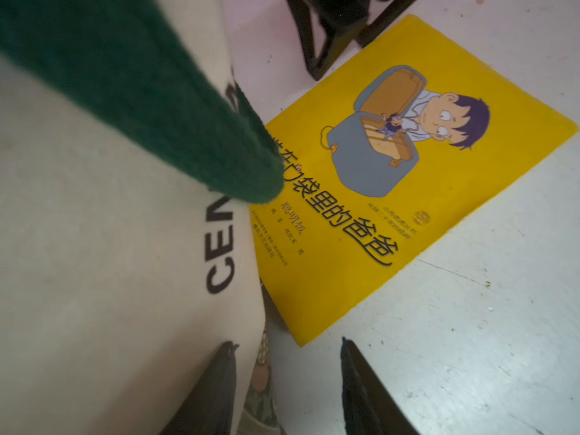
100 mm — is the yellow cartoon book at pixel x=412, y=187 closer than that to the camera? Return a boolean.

False

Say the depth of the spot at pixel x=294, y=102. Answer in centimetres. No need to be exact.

22

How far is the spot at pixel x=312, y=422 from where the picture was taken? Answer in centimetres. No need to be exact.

16

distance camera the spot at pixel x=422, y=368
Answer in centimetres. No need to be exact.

15

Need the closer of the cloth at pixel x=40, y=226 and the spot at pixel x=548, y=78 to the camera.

cloth at pixel x=40, y=226

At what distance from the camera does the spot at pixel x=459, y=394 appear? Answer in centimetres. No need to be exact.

15

